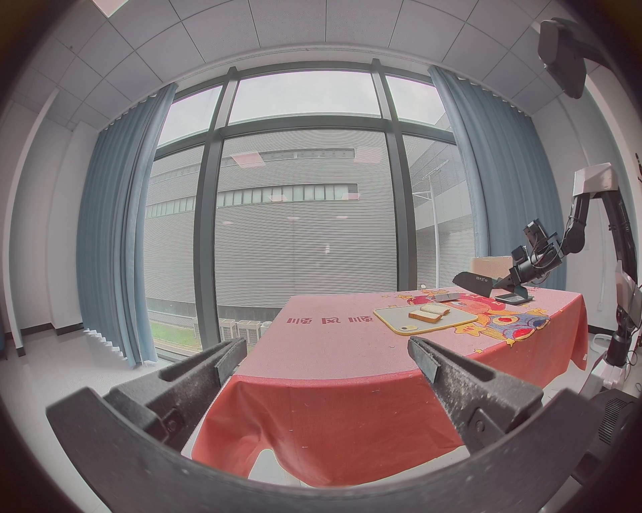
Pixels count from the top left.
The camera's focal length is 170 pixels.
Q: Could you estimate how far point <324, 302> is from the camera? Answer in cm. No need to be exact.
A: 66 cm
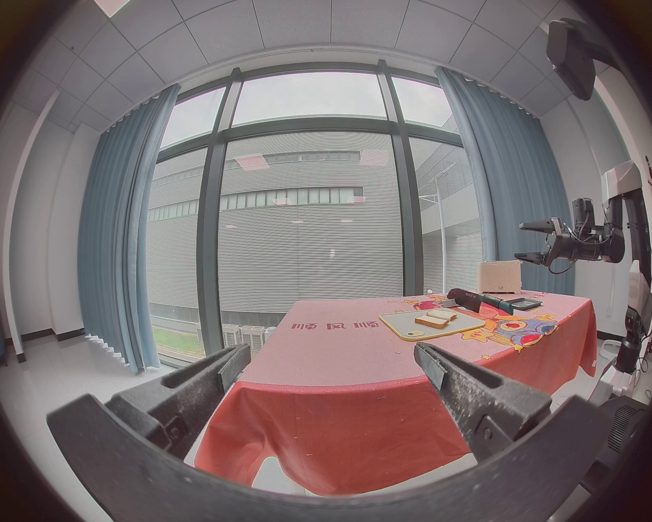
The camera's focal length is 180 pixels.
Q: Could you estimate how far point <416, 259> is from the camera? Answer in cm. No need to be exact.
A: 106 cm
